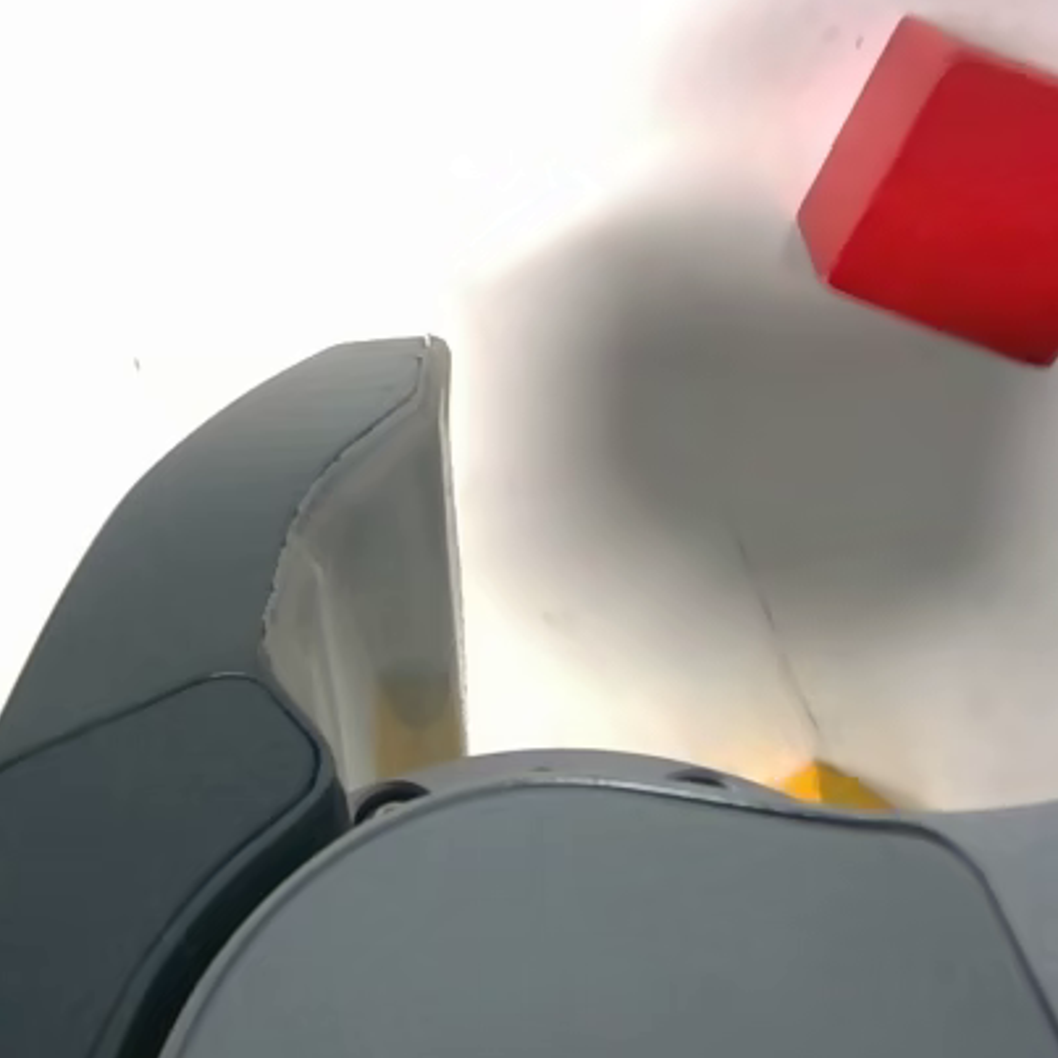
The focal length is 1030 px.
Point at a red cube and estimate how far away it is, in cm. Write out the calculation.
Pixel: (983, 192)
Opposite edges: (941, 329), (1046, 74)
Span in the image = √((1046 - 941)² + (329 - 74)²) = 276 px
Physical span ≈ 4.0 cm
Distance = focal length × physical span / span in the image = 1030 × 4.0 / 276 = 14.9 cm
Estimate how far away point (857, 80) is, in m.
0.186
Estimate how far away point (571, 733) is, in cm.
27.6
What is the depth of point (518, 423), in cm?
23.4
